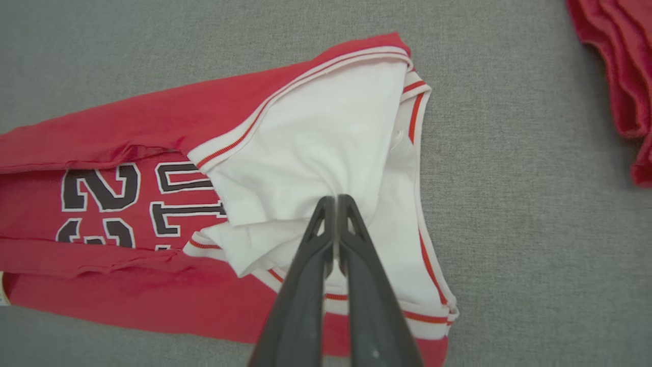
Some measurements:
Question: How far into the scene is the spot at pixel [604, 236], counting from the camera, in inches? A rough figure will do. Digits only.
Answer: 6

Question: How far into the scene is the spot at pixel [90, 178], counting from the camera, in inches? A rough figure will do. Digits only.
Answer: 8

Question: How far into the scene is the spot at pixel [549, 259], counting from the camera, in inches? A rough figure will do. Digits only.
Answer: 6

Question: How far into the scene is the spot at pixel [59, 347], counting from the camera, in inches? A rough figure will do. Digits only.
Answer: 7

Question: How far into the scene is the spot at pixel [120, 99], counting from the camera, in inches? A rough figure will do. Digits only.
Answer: 9

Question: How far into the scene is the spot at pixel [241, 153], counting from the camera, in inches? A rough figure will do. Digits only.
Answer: 6

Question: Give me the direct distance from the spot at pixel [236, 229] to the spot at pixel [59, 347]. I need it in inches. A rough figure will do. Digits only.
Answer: 8

